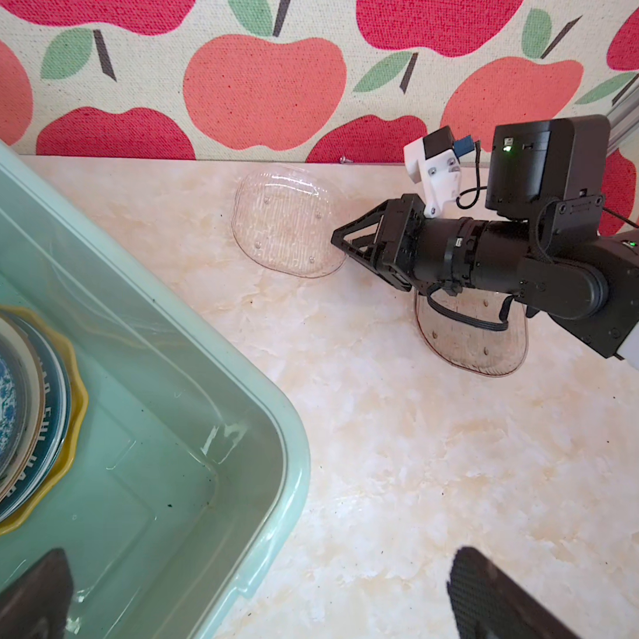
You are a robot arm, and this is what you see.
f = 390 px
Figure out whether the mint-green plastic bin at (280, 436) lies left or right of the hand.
Right.
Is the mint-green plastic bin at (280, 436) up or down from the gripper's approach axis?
Down.
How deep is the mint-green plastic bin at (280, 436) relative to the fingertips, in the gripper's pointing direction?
Approx. 90 mm.
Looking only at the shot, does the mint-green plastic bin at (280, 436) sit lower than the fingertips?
No.
